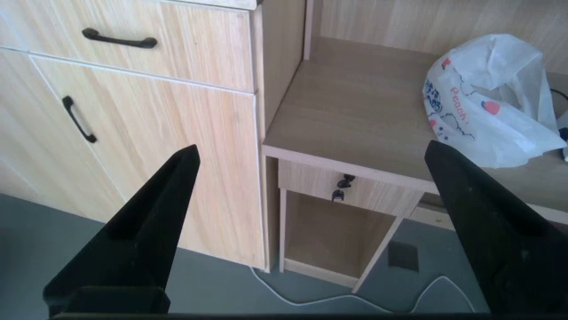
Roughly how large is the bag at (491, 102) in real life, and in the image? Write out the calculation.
True span ~ 25.8 cm
Edges: (428, 120), (548, 87)
Span in the image = sqrt((548 - 428)**2 + (120 - 87)**2) = 124 px
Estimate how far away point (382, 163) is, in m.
0.544
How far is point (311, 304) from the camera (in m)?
1.068
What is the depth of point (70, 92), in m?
0.623
